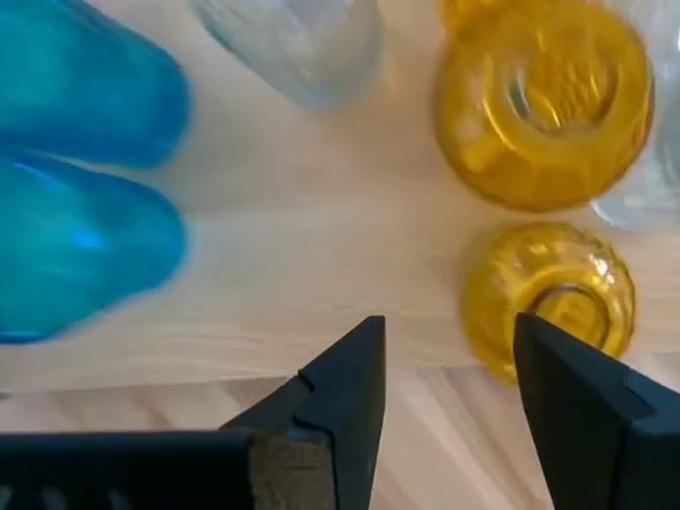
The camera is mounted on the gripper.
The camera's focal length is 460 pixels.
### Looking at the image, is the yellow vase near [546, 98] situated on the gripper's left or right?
right

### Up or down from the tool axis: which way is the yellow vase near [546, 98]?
up

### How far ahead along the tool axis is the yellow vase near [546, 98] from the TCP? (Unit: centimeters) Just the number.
3.8

